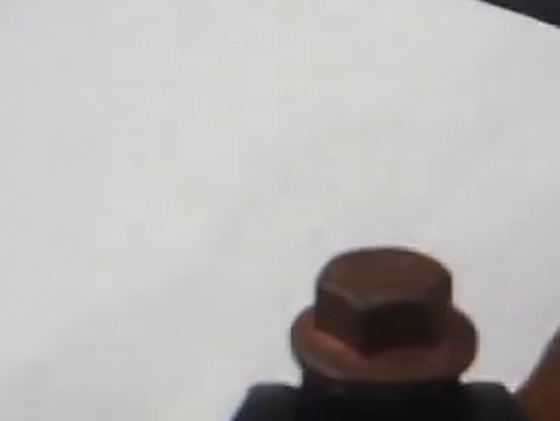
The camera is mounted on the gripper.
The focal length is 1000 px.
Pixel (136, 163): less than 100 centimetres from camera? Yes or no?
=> yes
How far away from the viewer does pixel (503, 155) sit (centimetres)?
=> about 39.5 centimetres
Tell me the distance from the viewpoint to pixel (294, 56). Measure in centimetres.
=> about 49.0 centimetres
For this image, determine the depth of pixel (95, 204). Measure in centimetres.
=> about 48.3 centimetres
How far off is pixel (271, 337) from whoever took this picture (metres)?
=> about 0.389 metres
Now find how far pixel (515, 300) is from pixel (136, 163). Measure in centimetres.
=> about 21.3 centimetres
